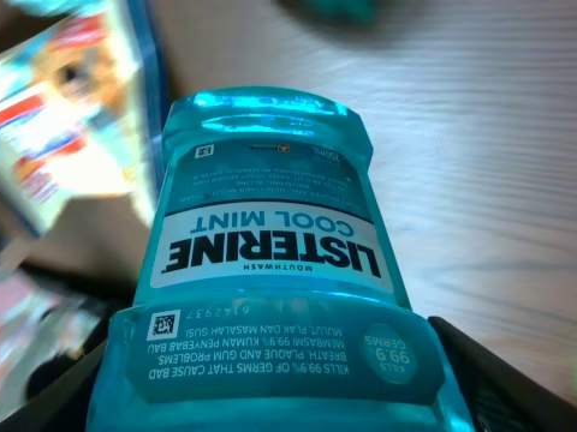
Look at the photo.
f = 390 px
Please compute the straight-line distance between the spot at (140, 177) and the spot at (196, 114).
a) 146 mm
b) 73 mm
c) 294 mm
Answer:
a) 146 mm
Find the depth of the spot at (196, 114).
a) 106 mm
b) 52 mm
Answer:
a) 106 mm
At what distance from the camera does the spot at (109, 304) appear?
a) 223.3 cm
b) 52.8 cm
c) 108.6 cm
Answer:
b) 52.8 cm
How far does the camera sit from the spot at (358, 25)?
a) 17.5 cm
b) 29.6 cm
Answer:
a) 17.5 cm
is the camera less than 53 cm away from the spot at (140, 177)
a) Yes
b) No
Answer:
a) Yes
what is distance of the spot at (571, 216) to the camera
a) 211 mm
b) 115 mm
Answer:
a) 211 mm
